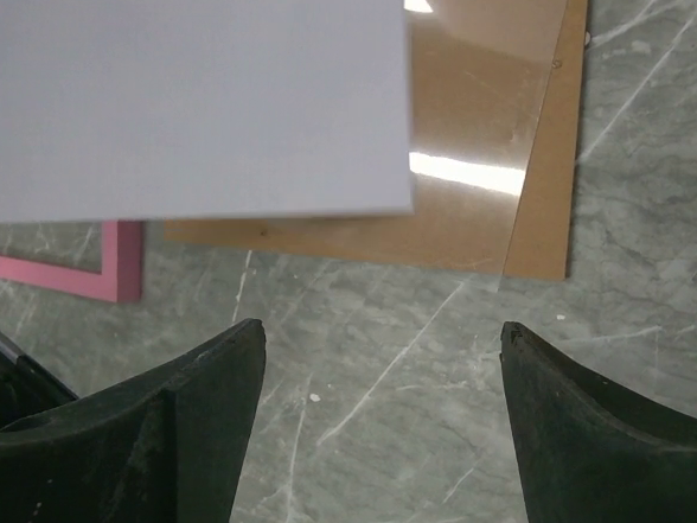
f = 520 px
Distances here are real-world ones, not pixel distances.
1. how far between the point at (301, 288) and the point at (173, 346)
6 inches
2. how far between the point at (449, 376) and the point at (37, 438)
10 inches
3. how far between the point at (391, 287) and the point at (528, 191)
4 inches
